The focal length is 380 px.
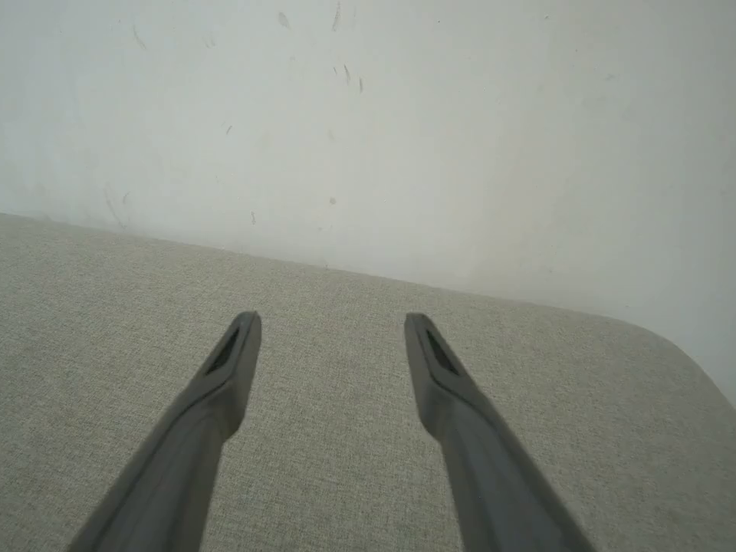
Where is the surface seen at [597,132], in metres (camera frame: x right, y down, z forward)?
(0.260, -0.163, 0.447)

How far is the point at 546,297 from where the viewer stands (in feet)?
1.86

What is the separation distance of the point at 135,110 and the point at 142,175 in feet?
0.32

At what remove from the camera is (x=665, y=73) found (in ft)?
1.34

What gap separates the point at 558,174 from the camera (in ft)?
1.57

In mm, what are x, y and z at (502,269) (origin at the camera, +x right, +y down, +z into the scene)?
(189, -9, 555)

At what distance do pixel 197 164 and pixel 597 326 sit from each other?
559 millimetres

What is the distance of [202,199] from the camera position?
56.6cm

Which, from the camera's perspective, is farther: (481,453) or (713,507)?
(713,507)

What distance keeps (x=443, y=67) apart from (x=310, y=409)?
389 mm

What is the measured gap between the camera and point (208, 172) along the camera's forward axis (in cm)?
54.0

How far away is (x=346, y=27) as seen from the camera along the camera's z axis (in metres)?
0.42

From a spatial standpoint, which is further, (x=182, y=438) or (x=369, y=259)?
(x=369, y=259)

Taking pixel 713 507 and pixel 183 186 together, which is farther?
pixel 183 186

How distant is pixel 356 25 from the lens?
42.0cm

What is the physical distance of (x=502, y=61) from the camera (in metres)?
0.42

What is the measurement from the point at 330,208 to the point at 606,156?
344 mm

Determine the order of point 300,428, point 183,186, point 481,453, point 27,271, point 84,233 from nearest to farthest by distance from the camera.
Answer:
point 481,453
point 300,428
point 27,271
point 84,233
point 183,186

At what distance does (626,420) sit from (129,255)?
1.679ft

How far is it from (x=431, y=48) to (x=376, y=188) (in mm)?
175

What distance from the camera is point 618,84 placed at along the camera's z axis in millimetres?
419

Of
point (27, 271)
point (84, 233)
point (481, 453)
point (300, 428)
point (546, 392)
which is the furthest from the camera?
point (84, 233)

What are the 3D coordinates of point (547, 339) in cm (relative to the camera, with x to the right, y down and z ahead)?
(17.8, 6.3, 39.4)
